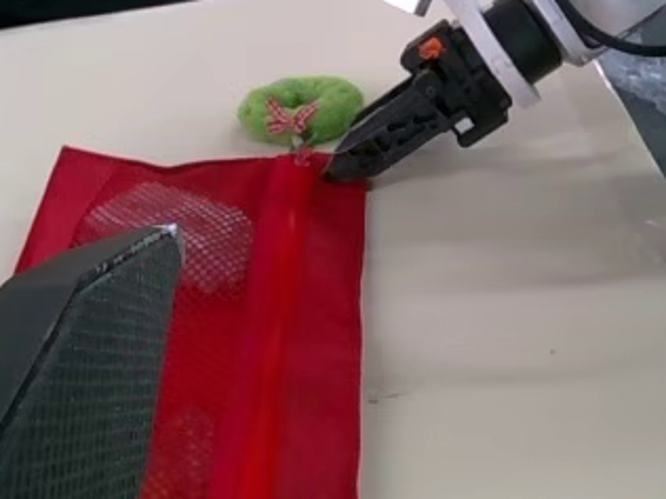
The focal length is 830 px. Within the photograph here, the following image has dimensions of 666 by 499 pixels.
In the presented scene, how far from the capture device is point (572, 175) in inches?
16.30

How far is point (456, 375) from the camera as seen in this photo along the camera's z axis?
1.098 ft

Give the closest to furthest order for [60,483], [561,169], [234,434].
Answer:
[60,483], [234,434], [561,169]

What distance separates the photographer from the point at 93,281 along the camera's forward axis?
0.080 meters

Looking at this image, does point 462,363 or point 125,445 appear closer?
point 125,445

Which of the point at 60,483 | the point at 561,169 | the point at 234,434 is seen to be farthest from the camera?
the point at 561,169

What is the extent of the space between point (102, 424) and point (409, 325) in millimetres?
284

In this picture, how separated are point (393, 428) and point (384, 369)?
2.9cm

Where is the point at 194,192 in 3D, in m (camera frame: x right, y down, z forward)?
(-0.072, -0.031, 0.443)

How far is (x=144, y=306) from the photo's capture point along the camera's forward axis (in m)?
0.092

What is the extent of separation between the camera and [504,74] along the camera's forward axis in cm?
39.0

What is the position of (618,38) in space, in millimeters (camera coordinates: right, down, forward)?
(134, -99, 375)

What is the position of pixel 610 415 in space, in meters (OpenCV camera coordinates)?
(0.103, 0.061, 0.308)

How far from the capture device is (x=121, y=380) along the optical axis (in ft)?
0.279

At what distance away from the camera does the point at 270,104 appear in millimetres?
491

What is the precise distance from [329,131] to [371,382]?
181 mm

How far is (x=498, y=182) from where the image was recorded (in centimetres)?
42.1

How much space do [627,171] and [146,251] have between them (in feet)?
1.182

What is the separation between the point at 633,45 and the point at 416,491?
0.228 metres

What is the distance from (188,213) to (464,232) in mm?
138

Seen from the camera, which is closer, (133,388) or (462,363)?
(133,388)

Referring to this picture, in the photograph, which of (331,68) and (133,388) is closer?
(133,388)

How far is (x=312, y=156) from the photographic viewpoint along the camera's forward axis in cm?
45.5
